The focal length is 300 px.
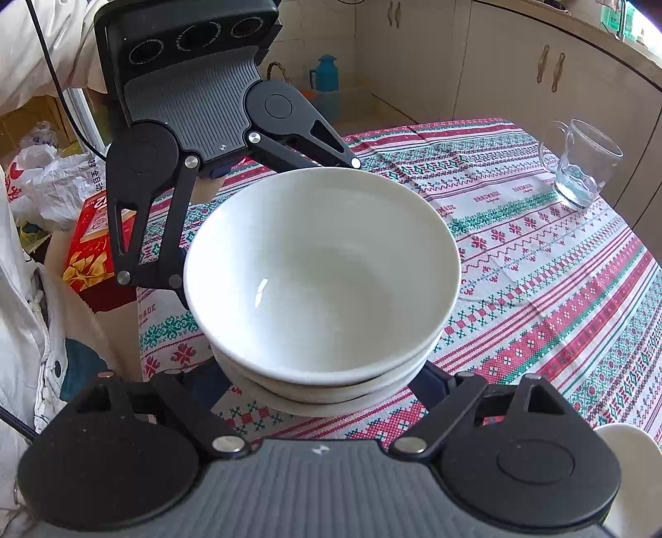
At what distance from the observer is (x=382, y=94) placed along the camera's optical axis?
143.6 cm

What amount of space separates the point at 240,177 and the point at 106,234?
1.148ft

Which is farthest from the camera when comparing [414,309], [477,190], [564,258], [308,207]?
[477,190]

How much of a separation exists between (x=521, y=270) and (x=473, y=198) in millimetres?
97

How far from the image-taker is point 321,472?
4.9cm

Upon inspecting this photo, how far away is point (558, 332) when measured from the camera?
19.0 cm

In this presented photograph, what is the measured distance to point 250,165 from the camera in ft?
1.079

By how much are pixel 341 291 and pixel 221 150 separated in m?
0.099

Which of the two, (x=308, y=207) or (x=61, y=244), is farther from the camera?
(x=61, y=244)

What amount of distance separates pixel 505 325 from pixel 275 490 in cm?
21.4

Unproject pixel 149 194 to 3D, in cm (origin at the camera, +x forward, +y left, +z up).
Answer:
(13.3, 8.5, 4.5)

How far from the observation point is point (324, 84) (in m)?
1.367

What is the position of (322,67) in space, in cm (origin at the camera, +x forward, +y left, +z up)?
(130.4, -1.2, 111.5)

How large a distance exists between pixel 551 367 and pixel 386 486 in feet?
0.685

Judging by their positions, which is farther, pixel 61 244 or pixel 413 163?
pixel 61 244

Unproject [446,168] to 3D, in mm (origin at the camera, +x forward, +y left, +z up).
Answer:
(320, -147, 135)

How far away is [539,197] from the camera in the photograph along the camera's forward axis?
29.0 centimetres

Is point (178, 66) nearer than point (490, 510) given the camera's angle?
No

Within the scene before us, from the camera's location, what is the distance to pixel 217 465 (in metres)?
0.050

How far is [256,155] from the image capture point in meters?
0.166

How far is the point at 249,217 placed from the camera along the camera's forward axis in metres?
0.132

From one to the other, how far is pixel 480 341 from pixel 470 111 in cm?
115.3

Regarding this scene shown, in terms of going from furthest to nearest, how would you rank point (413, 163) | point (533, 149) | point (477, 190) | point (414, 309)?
point (533, 149) → point (413, 163) → point (477, 190) → point (414, 309)
